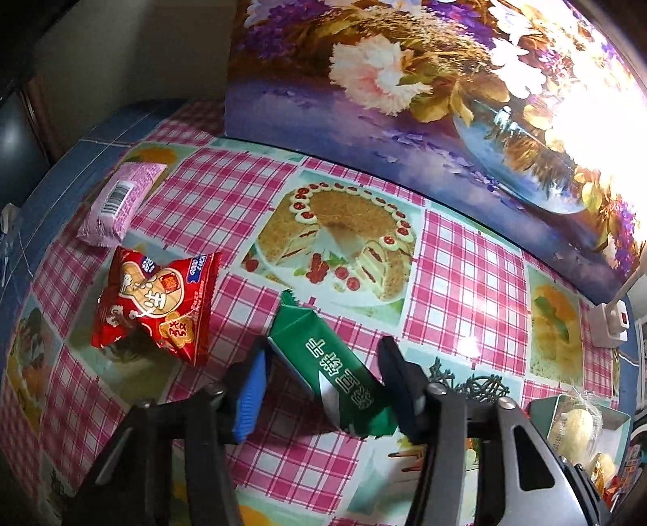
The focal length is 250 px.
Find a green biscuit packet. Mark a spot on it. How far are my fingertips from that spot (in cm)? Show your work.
Where the fingertips would meet: at (322, 342), depth ≈ 13.1 cm
Green biscuit packet: at (351, 395), depth ≈ 9.4 cm
Ahead = object depth − fingertip depth = 9.4 − 13.1 = -3.7 cm
Right of the fingertips ≈ 1.2 cm
Down from the fingertips ≈ 1.4 cm
Total distance = √(ahead² + right² + down²) = √((-3.7)² + 1.2² + 1.4²) = 4.1 cm
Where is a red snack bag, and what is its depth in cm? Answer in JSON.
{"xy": [169, 300], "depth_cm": 11.8}
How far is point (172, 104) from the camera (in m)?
0.30
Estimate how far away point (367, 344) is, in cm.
14.9
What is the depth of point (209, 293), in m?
0.14
